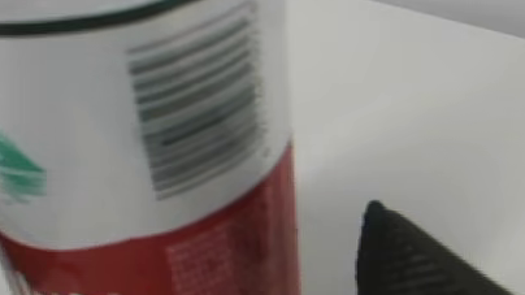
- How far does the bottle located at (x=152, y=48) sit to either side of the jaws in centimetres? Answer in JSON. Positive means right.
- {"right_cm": -0.2}
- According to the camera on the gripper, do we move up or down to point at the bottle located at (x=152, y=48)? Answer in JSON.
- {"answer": "up"}
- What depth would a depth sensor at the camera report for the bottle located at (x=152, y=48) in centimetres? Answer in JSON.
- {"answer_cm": 8.5}
